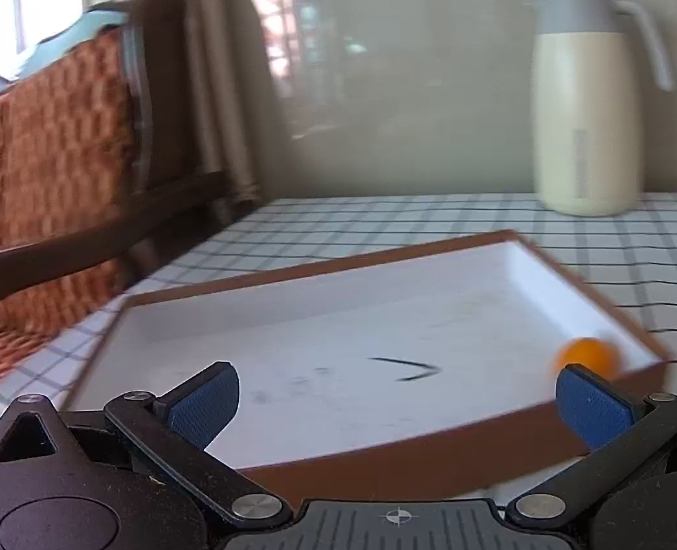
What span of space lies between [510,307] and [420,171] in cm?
41.1

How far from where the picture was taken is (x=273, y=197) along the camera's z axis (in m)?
0.861

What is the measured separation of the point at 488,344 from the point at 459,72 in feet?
1.553

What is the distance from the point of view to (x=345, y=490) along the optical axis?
203 millimetres

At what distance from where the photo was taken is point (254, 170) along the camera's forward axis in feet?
2.794

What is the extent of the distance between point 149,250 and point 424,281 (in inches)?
18.16

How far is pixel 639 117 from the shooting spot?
47.6 cm

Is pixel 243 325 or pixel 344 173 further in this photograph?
pixel 344 173

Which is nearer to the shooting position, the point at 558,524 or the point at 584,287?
the point at 558,524

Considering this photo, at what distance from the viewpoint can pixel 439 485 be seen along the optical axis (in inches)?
8.11

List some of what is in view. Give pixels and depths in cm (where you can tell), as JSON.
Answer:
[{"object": "wooden sofa", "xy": [31, 166], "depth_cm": 81.9}, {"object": "shallow brown box", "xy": [387, 441]}]

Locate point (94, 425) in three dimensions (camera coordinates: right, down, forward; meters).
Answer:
(-0.051, 0.031, 0.088)

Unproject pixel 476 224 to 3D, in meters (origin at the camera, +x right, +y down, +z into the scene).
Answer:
(0.161, -0.058, 0.547)

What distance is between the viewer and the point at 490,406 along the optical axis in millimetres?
264

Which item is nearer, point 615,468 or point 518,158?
point 615,468

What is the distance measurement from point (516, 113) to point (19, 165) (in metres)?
0.964

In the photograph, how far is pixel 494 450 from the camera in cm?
19.9

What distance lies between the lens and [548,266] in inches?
12.92
